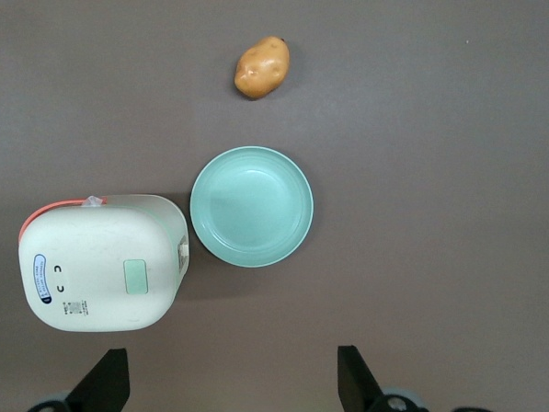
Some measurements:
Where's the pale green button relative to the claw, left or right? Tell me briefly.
Left, judging by the image.
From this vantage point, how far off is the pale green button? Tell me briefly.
Roughly 426 mm.
